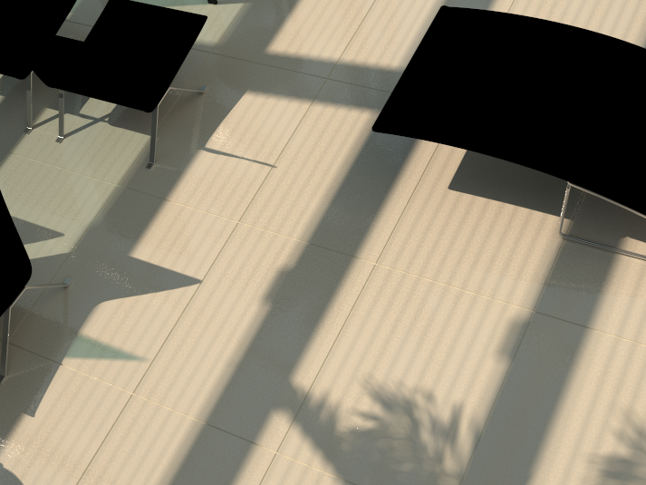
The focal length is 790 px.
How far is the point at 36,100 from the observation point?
525cm

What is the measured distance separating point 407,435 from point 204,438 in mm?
956

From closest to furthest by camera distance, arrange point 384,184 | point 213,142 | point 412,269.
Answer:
point 412,269, point 384,184, point 213,142

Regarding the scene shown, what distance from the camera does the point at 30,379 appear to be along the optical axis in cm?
396

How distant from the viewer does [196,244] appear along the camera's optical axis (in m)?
4.36

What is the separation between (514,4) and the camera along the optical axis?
513cm

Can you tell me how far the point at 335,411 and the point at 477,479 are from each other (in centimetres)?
72

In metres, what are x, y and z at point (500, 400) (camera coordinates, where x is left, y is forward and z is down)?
(-0.81, 3.56, 0.71)

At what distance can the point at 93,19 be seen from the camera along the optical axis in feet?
18.6

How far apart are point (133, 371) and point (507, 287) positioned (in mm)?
1903

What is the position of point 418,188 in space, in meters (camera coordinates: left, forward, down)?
(-0.51, 4.38, -0.28)

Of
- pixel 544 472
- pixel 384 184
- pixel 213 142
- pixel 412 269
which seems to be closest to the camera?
pixel 544 472

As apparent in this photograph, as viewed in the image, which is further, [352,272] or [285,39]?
[285,39]

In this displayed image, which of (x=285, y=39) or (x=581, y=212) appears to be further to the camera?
(x=285, y=39)

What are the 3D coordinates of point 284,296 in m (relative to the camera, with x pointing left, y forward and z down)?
(0.20, 4.07, 0.28)

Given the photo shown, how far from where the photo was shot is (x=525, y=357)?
368 cm

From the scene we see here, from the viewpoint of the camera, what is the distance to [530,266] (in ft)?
13.1

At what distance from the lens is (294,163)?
4610 mm

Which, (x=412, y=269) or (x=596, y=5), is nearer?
(x=412, y=269)

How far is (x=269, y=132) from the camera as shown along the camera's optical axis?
4781 millimetres

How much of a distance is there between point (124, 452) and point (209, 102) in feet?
7.52

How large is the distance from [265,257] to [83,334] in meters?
1.04

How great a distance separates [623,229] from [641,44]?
4.26 ft
